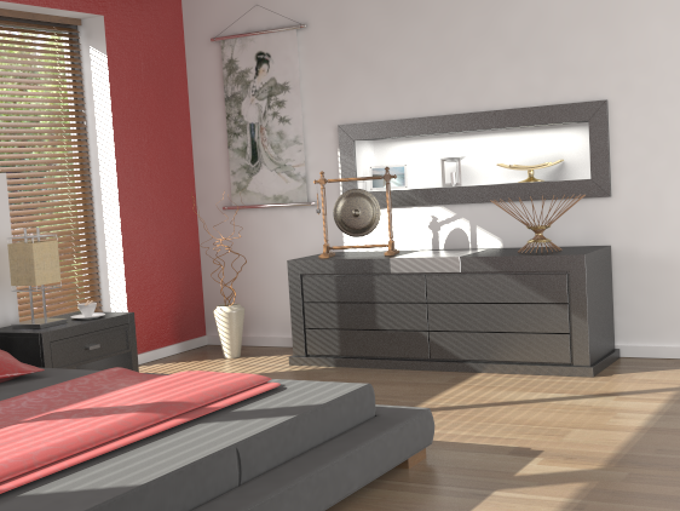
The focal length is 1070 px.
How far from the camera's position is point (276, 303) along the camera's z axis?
686 cm

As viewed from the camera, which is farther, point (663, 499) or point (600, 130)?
point (600, 130)

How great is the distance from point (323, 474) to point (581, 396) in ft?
6.60

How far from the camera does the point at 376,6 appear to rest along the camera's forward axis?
20.8 ft

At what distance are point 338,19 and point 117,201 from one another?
1710mm

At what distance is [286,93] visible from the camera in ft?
21.9

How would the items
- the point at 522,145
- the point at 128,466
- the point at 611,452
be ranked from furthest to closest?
the point at 522,145
the point at 611,452
the point at 128,466

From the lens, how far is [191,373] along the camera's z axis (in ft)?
13.3

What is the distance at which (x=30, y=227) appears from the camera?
5.94m

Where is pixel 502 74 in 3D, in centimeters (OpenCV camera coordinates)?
(90, -100, 603)

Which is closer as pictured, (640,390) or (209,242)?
(640,390)

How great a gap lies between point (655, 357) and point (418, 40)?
7.22ft

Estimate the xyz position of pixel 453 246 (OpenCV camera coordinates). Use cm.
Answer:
(65, -5, 626)

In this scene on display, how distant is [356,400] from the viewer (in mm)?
3832

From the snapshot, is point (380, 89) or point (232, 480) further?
point (380, 89)

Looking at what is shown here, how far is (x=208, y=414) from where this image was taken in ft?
11.7

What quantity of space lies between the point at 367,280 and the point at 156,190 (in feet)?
5.30

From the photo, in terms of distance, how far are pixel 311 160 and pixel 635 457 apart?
3.27 m

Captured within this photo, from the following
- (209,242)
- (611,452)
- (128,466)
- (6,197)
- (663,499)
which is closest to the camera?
(128,466)

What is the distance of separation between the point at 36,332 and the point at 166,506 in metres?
2.44

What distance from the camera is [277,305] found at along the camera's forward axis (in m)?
6.86

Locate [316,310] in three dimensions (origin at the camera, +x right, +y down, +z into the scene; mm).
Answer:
(-135, 313, 6084)

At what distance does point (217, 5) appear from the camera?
6.85 meters
